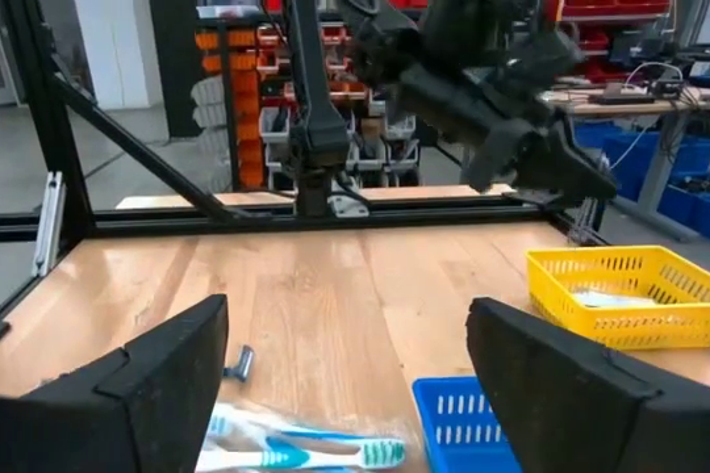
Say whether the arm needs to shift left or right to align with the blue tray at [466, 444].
Right.
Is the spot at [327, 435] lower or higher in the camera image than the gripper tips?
Lower.
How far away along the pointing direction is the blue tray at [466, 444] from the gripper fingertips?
About 0.131 m.
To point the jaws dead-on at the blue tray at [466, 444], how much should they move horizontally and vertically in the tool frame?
Right: 0.104 m / down: 0.185 m.
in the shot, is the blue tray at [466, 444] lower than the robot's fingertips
Yes.
